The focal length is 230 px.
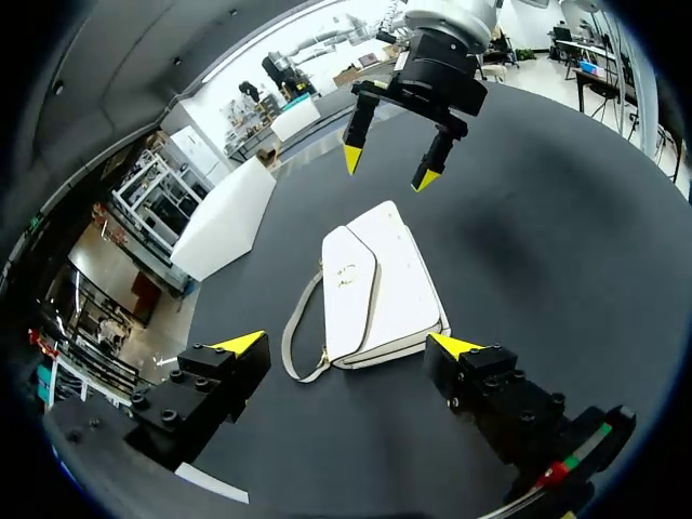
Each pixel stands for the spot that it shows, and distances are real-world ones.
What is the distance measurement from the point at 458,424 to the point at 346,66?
5330mm

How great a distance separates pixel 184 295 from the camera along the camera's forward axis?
295.6 cm

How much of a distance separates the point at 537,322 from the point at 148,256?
3362mm

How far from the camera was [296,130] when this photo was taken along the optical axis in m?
1.369

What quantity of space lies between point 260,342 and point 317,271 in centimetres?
30.7

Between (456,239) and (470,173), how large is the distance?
160 millimetres

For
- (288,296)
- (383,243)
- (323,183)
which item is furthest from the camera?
(323,183)

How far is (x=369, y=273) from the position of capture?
0.260 m

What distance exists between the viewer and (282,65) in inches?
45.43

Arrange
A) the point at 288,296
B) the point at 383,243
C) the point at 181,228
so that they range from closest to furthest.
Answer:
the point at 383,243
the point at 288,296
the point at 181,228

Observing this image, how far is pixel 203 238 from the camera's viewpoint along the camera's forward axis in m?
0.551

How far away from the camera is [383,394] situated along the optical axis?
22.4 cm

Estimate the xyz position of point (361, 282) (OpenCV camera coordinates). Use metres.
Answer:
(0.018, 0.029, 0.260)

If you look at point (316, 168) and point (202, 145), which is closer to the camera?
point (316, 168)

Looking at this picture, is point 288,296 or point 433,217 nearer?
point 433,217

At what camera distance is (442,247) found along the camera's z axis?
302 millimetres

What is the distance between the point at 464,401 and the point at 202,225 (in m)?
0.651

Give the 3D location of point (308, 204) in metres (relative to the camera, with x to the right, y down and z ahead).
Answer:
(-0.096, -0.137, 0.581)

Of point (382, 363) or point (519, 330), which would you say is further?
point (382, 363)

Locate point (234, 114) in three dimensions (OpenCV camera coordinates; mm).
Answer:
(-2571, -3311, 4063)

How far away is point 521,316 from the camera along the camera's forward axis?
7.50 inches

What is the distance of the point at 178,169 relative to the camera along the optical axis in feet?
10.489

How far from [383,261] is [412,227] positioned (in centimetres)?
11.5
